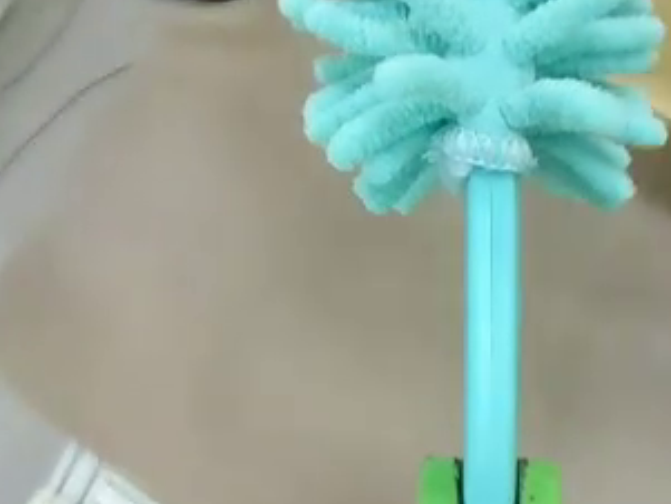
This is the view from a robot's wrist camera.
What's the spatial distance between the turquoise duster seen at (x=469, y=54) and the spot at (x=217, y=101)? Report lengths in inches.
about 24.9 inches
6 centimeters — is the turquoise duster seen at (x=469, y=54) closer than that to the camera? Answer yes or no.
no
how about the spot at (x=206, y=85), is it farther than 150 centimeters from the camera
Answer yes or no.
no
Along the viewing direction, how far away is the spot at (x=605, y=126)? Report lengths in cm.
about 12.7 centimeters
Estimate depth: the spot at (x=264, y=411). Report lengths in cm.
about 63.7 centimeters
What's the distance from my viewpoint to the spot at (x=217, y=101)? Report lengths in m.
about 0.736 meters
